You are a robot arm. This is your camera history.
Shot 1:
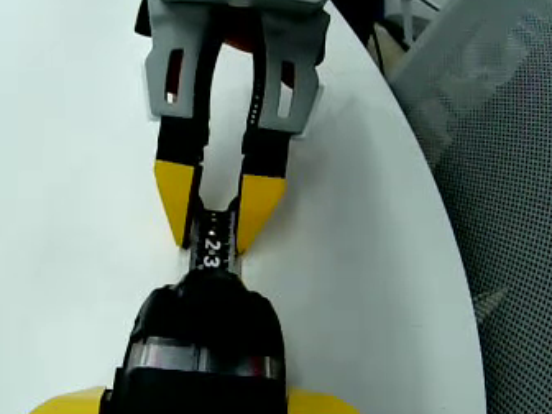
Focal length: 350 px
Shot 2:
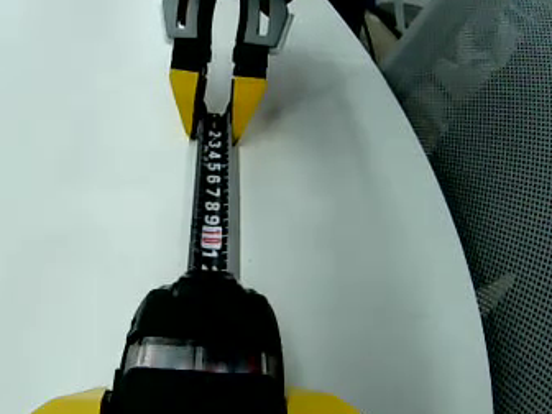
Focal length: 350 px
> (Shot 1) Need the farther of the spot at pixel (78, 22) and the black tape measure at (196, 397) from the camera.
spot at pixel (78, 22)
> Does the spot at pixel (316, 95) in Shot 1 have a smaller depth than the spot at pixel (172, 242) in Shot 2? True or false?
true
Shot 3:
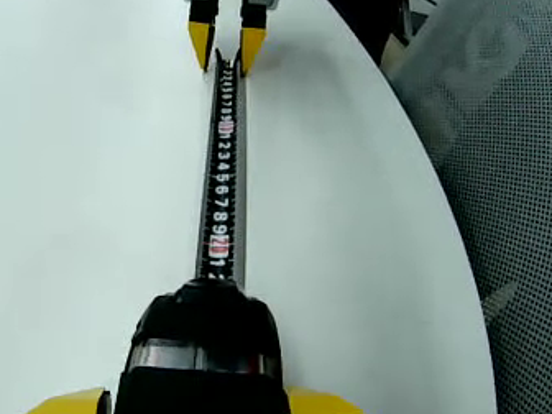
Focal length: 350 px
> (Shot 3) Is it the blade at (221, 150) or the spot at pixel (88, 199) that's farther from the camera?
blade at (221, 150)
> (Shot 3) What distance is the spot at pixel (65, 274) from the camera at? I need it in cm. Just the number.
16.9
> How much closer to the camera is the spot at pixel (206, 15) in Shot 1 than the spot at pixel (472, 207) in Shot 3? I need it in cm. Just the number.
10.2
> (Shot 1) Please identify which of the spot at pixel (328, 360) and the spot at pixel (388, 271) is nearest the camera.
spot at pixel (328, 360)
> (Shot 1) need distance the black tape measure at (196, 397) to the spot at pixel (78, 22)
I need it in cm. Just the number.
47.6
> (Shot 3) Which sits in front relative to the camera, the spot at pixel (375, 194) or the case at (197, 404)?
case at (197, 404)
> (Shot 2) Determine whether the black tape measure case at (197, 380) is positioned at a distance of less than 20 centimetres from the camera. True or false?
true
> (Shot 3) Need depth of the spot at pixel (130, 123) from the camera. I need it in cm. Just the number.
25.4
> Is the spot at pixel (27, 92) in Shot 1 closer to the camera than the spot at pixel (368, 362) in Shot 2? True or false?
false
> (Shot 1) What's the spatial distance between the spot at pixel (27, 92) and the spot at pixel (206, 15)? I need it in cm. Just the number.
22.6
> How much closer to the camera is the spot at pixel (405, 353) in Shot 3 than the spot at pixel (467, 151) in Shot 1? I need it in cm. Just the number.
9.7
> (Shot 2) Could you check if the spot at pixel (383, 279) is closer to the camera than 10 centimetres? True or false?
false
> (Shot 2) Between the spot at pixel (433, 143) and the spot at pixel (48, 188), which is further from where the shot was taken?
spot at pixel (433, 143)
